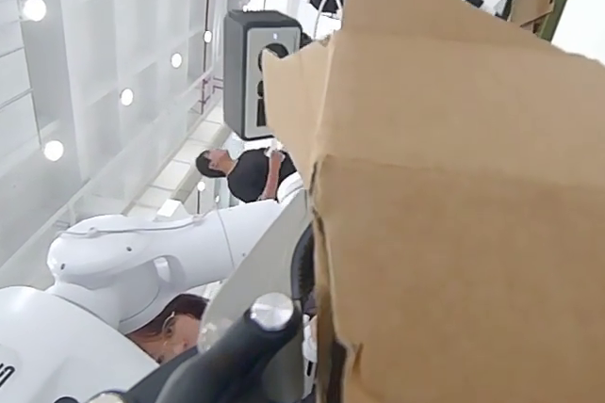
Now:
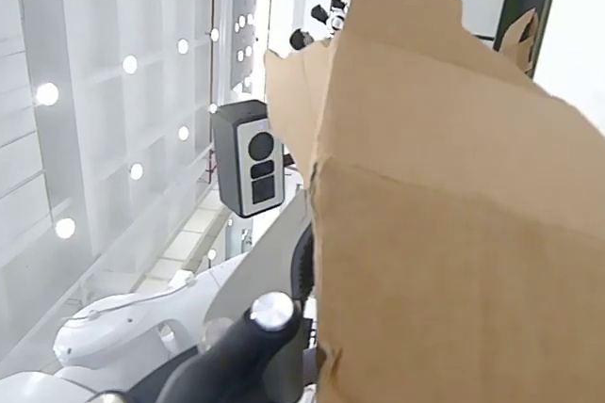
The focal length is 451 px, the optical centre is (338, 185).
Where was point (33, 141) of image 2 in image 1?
[20, 58]
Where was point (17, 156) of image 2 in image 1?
[4, 73]
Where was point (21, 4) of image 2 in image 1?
out of view
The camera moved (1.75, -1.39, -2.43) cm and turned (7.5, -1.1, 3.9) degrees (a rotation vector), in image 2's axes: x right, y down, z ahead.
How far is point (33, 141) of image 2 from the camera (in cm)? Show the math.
Same point in image 1: (20, 58)
Lens distortion: small
Corrected for the turn = (20, 58) rotated by (-7.5, 1.1, -3.9) degrees = (35, 142)
Shift in x = 35 - 33 = 2 px, too small to triangulate
Depth by eye ≈ 475.3 cm
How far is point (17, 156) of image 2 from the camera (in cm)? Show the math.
Same point in image 1: (4, 73)
Lens distortion: too large to triangulate
Depth by eye ≈ 459.0 cm
